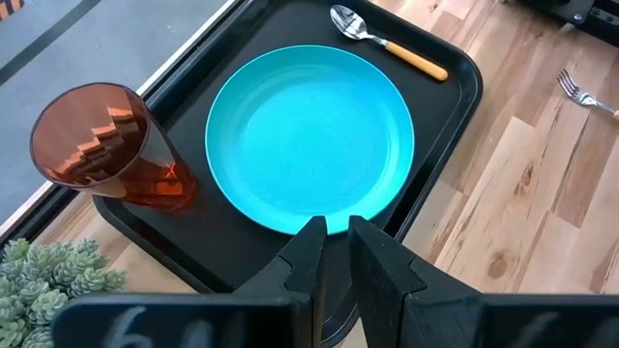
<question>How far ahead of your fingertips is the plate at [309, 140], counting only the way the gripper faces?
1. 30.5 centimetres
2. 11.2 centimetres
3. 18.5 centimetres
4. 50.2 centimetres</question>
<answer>1.</answer>
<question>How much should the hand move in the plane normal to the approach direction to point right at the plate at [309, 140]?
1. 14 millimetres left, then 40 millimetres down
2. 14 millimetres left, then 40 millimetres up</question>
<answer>1.</answer>
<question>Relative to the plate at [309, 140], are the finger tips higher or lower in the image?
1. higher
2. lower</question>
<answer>2.</answer>
